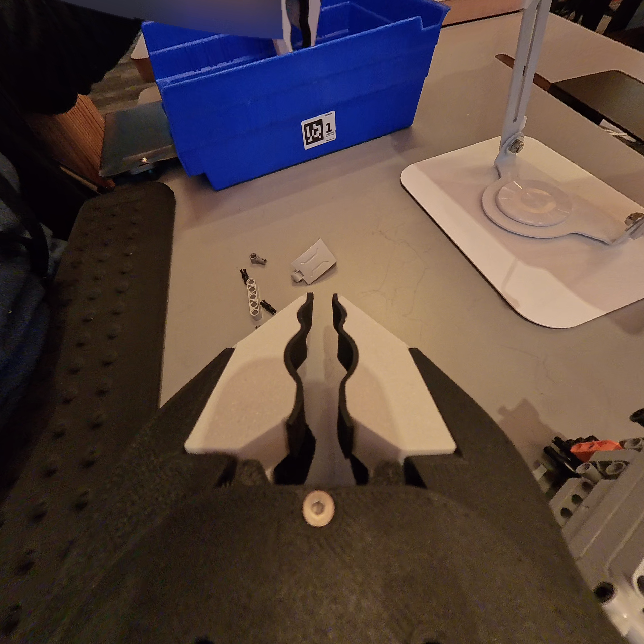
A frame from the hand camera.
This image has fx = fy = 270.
How far away from the viewer does the surface at <4, 432> sit? -> 174 millimetres
From the camera, how far is the surface at <616, 289>? -> 206 millimetres
How far from the camera would you say the small grey connector near <258, 258> is? -> 250 millimetres
Could you estimate how far the grey holed beam near <253, 296> is from the camera? -> 231 millimetres
Estimate depth: the blue bin near <289, 104>. -> 268 millimetres
Depth to the grey counter near <400, 261>, please. -> 243 millimetres
How far does the camera sit from the surface at <486, 232>? -> 246 millimetres
Can you estimate how far the grey holed beam near <253, 296> is from the surface at <486, 232>? -> 217 millimetres
